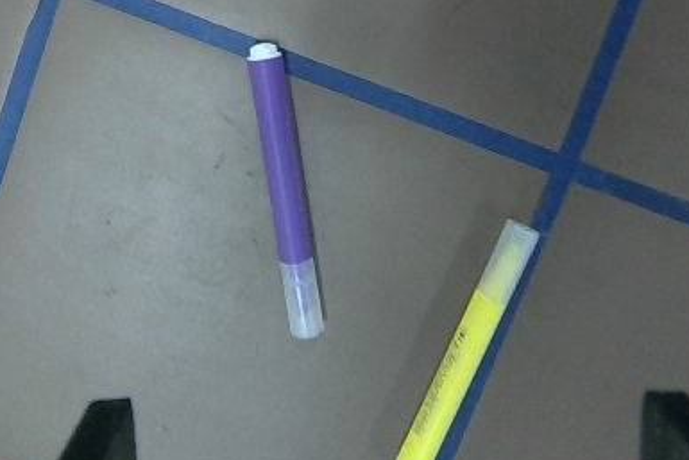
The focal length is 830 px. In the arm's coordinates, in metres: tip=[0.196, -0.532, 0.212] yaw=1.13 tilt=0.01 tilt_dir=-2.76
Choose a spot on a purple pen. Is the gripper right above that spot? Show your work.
Purple pen: at (267, 67)
Spot straight below the gripper: (351, 189)
Offset right in the picture ~ -0.036 m
Offset up in the picture ~ 0.057 m
Picture right, in the arm's axes = (cos(yaw), sin(yaw)) = (cos(1.13), sin(1.13)) = (0.427, 0.904)
Picture up, in the arm's axes = (-sin(yaw), cos(yaw)) = (-0.904, 0.427)
Move = offset right * picture right + offset up * picture up = -0.036 * (0.427, 0.904) + 0.057 * (-0.904, 0.427) = (-0.067, -0.008) m
New position = tip + move = (0.196, -0.532) + (-0.067, -0.008) = (0.129, -0.540) m
Distance to move = sqrt((-0.067)**2 + (-0.008)**2) = 0.067 m
Lined up (within 0.02 m)? 0.067 >= 0.02, so no
